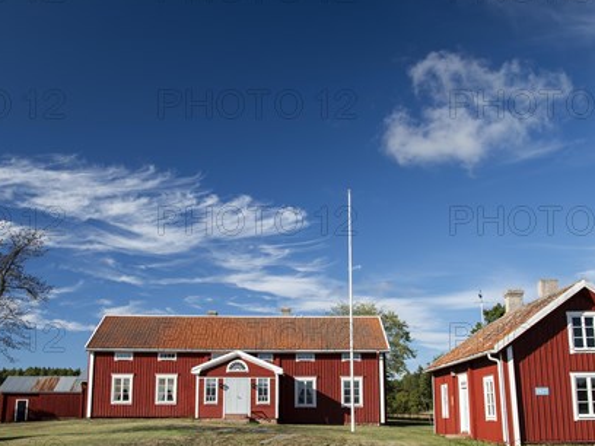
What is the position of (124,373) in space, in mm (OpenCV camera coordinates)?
(-10640, 9302, 41163)

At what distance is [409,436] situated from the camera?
1162 inches

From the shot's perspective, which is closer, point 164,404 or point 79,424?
point 79,424

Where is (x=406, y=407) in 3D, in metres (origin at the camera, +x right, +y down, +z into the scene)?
(10.75, 18.27, 66.00)

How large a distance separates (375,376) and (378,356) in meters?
1.27

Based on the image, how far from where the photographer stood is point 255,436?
26021 millimetres

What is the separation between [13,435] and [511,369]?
21657 mm

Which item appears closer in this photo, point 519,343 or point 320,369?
point 519,343

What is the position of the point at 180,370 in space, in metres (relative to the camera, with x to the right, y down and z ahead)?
(-7.26, 9.16, 41.31)

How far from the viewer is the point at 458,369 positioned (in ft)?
96.0

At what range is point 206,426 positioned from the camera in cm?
3162

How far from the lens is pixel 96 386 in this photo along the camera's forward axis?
40851 millimetres

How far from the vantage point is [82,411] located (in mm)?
47151

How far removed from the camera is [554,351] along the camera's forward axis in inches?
932

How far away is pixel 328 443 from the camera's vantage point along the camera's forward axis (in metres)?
24.0

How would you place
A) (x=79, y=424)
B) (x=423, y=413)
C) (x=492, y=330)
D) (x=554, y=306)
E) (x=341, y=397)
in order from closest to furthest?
1. (x=554, y=306)
2. (x=492, y=330)
3. (x=79, y=424)
4. (x=341, y=397)
5. (x=423, y=413)

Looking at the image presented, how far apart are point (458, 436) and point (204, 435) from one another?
36.0 ft

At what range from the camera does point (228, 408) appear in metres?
38.5

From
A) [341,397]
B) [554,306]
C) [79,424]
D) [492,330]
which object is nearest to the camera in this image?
[554,306]

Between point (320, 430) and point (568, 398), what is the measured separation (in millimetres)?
12381

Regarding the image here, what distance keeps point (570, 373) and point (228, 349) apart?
23.0m

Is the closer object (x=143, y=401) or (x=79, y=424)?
(x=79, y=424)

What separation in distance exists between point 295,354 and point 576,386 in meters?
20.8
